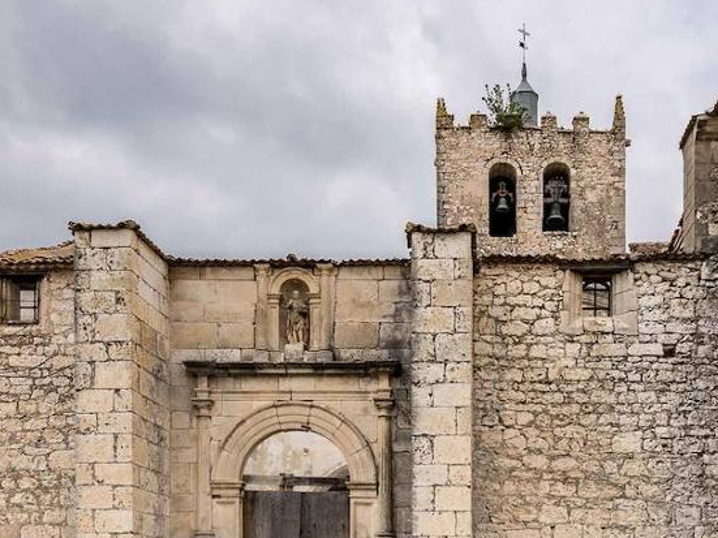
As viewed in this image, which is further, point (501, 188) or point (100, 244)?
point (501, 188)

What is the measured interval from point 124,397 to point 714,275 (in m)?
7.32

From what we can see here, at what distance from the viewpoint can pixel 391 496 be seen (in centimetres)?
1290

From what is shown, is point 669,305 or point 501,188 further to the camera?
point 501,188

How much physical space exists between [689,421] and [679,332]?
1.11m

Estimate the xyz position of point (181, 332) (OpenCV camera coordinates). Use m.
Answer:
(-2.31, 0.85, 13.66)

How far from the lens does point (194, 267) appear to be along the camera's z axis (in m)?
13.7

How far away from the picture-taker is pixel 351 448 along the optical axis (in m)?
13.1

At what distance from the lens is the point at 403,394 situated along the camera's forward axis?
43.0ft

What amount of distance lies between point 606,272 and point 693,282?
1094 millimetres

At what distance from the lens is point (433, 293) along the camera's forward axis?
11999 millimetres

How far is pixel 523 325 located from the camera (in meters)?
12.6

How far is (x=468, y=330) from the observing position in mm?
11869

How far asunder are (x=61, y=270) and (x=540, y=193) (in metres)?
14.7

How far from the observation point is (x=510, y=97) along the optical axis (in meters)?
27.1

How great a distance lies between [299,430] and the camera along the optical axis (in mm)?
13355

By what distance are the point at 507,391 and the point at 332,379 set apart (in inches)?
91.4

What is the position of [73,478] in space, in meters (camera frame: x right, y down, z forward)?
(-3.51, 2.62, 12.90)

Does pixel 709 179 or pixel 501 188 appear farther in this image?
pixel 501 188

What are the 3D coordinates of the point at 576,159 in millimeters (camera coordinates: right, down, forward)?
(5499, -2761, 25273)

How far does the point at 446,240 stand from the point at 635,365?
2828 mm
